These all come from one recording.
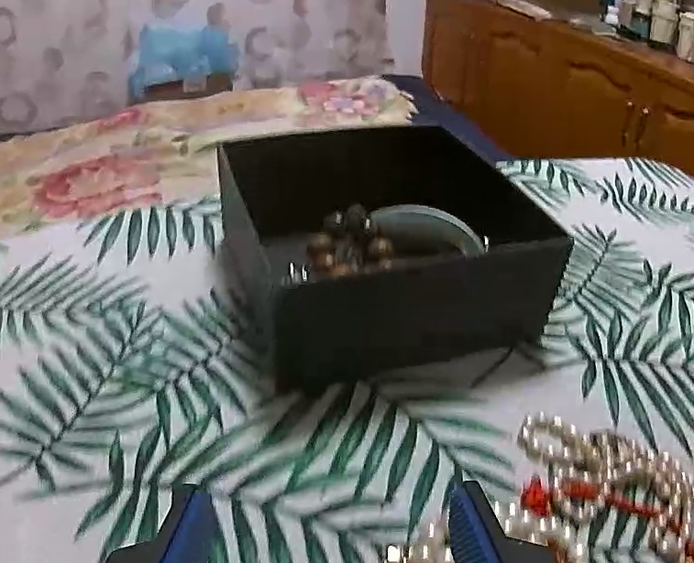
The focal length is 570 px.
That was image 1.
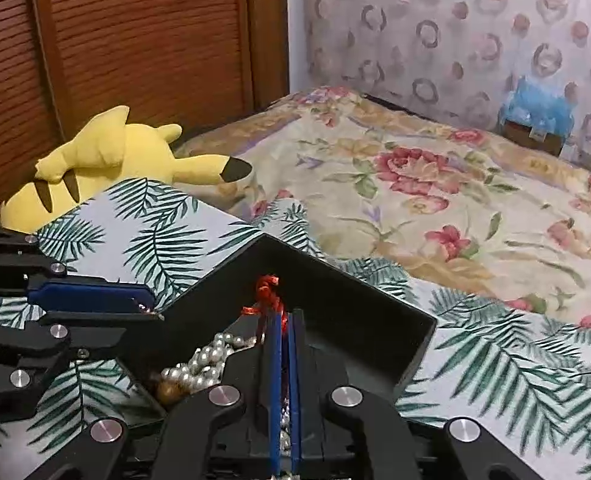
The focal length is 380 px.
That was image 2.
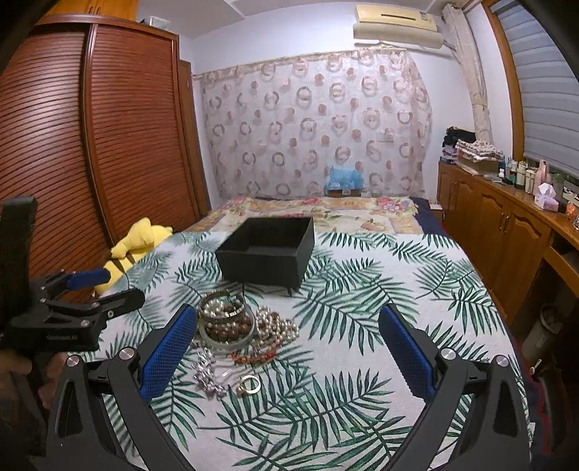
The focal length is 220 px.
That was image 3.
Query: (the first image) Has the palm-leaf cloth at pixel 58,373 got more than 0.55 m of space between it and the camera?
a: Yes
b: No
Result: b
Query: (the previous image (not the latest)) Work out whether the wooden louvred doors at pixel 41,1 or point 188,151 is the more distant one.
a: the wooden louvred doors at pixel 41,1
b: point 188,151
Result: b
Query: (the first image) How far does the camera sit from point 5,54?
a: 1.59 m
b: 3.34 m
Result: a
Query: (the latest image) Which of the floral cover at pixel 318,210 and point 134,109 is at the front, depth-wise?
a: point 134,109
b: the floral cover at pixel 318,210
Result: a
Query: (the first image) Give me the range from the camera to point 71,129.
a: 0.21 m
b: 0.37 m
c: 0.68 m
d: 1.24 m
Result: d
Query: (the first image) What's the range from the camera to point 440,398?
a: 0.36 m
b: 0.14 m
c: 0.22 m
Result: c
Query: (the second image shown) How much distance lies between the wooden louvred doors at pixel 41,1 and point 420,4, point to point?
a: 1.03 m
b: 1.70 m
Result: b
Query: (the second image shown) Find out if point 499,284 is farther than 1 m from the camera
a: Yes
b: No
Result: b
